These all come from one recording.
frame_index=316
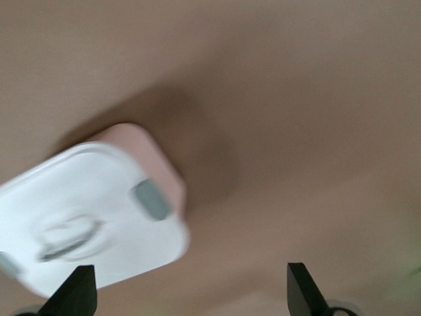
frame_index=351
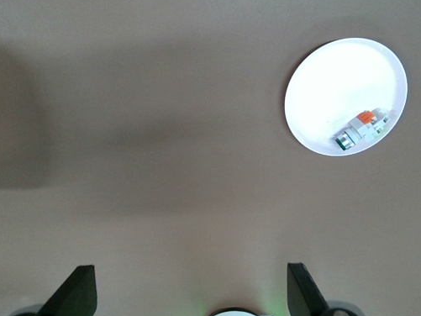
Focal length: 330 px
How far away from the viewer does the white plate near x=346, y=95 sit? 50.2 centimeters
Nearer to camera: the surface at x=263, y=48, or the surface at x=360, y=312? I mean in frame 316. The surface at x=263, y=48
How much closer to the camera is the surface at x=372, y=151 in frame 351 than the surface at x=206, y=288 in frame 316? 22.7 centimeters
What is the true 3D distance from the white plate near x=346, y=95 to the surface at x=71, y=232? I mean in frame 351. 55.1 centimeters
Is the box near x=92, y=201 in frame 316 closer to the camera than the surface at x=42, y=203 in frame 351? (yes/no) Yes
